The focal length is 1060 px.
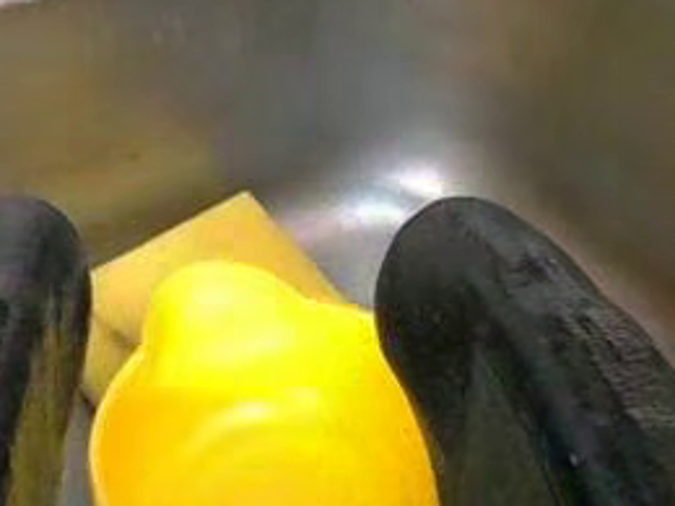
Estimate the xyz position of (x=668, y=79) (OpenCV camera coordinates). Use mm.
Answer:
(104, -57, 351)

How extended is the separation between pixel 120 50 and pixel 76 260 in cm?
24.7

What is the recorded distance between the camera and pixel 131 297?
0.362 meters

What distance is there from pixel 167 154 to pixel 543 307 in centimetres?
29.5

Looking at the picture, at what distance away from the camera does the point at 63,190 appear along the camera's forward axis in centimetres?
34.7

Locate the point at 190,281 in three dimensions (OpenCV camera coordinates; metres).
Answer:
(-0.047, 0.009, 0.332)

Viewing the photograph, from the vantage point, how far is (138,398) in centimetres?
31.1

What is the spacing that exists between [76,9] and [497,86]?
16.4 centimetres

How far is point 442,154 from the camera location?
41.7 cm

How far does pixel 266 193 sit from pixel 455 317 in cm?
31.9

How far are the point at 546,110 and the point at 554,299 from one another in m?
0.318

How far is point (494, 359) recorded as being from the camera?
8.1 cm

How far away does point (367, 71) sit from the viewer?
1.275 feet

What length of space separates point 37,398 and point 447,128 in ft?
1.150

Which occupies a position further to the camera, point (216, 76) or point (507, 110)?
point (507, 110)

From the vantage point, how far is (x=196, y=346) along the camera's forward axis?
1.061 feet

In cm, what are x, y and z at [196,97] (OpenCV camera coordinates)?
(-4.9, -5.4, 35.4)

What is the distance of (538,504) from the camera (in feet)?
0.240

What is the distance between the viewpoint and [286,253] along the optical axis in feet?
1.284
